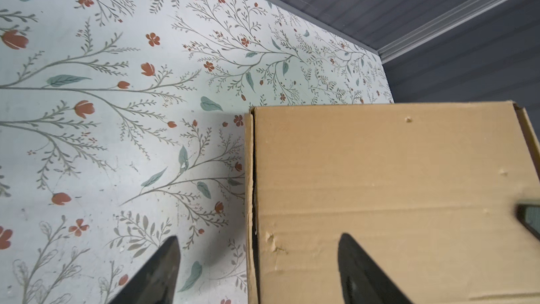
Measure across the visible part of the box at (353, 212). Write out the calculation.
Actual span: about 23.8 cm
Opposite edges: (247, 214), (514, 210)
Span in the image = sqrt((514 - 247)^2 + (214 - 210)^2) = 267 px
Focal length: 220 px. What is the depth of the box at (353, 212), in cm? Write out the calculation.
Depth = focal length * actual span / span in the image = 220 * 23.8 / 267 = 19.6 cm
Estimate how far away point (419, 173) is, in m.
0.204
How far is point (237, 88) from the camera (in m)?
0.331
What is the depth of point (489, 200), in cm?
20.0
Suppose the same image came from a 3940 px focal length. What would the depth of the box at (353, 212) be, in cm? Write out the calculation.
Depth = focal length * actual span / span in the image = 3940 * 23.8 / 267 = 351.2 cm
